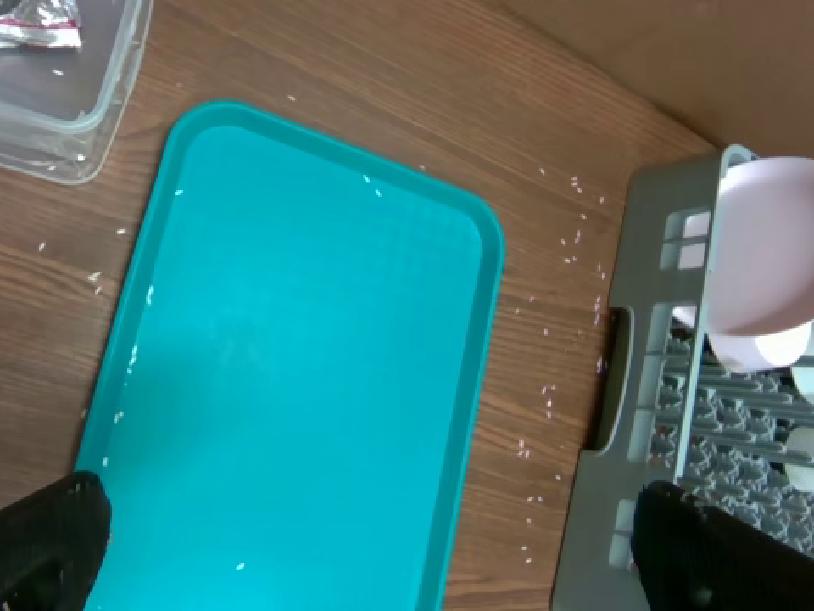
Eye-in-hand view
### would 49 centimetres of forward travel leave the gripper short of the teal tray at column 282, row 414
Write 1 for yes and 0 for no.
0

### Can you see if the teal tray at column 282, row 414 is left of the fingertips? Write 1 for yes and 0 for no.
1

